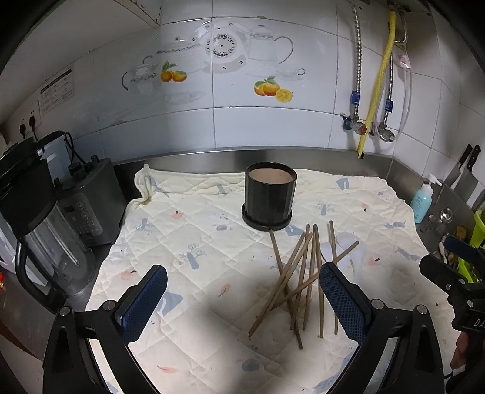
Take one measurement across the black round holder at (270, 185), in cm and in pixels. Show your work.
Real size ≈ 9.5 cm
Edge pixels: (244, 194), (292, 199)
Size in the image = sqrt((292 - 244)^2 + (199 - 194)^2) = 48 px
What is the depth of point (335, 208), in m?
0.441
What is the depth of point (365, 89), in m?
0.379
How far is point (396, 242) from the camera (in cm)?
33.6
